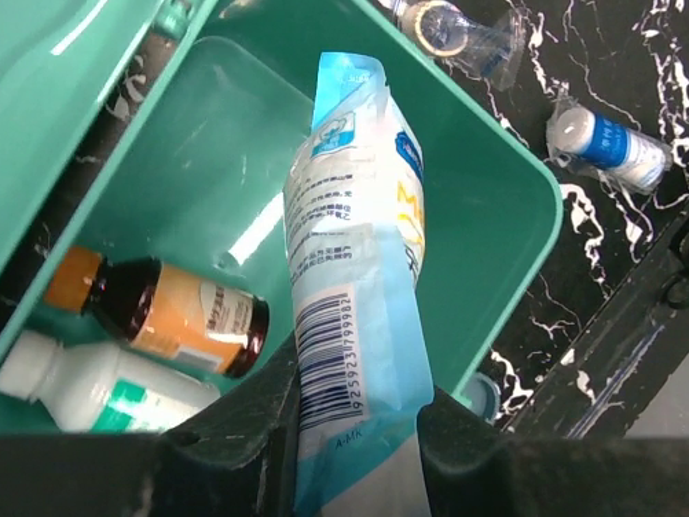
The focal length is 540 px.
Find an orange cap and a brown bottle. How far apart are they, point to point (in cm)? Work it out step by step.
Orange cap: at (73, 281), depth ≈ 23.3 cm
Brown bottle: at (183, 318), depth ≈ 24.7 cm
Difference in the image plane ≈ 4.7 cm
Depth difference = 24.7 - 23.3 = 1.4 cm
Distance = √(difference in the image plane² + depth difference²) = √(4.7² + 1.4²) = 4.9 cm
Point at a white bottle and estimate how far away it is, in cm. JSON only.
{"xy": [101, 387], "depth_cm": 24.1}
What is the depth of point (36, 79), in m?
0.15
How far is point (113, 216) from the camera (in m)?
0.26
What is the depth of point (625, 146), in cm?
34.8
